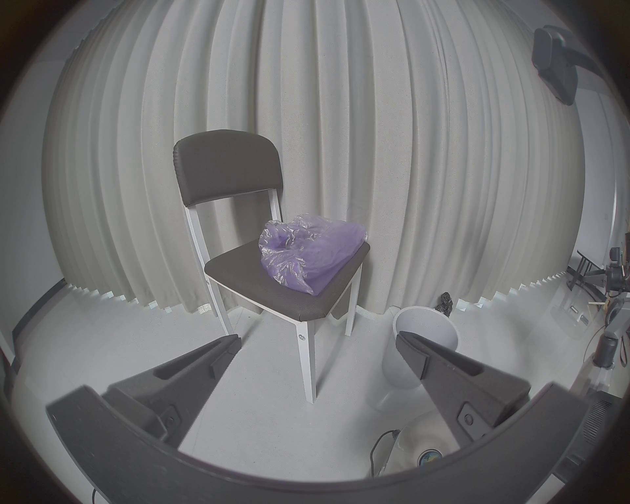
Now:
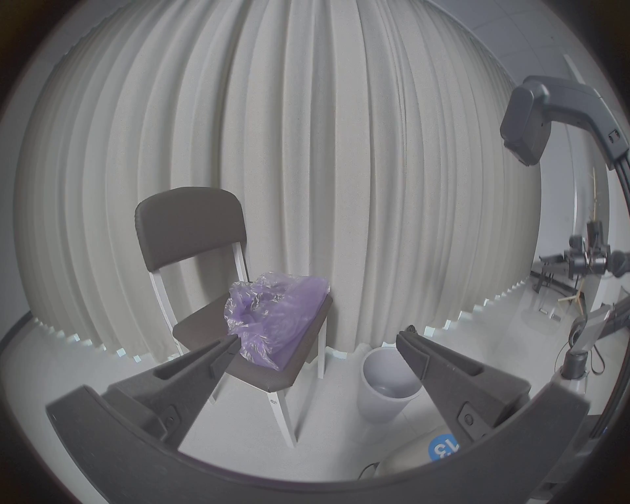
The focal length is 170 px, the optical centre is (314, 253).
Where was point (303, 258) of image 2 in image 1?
[341, 203]
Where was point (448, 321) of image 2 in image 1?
[482, 298]
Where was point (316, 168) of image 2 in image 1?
[356, 112]
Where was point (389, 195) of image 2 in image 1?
[432, 146]
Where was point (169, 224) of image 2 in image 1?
[207, 161]
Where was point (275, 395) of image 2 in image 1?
[305, 327]
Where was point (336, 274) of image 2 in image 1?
[373, 227]
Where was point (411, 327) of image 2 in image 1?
[446, 294]
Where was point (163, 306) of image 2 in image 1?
[197, 242]
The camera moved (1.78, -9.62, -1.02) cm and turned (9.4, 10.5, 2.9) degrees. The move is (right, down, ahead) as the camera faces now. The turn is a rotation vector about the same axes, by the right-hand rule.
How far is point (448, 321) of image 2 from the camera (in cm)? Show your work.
Same point in image 1: (482, 298)
Lens distortion: too large to triangulate
Depth by eye ≈ 97.0 cm
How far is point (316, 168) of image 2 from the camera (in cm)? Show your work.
Same point in image 1: (356, 112)
Lens distortion: too large to triangulate
Depth by eye ≈ 54.7 cm
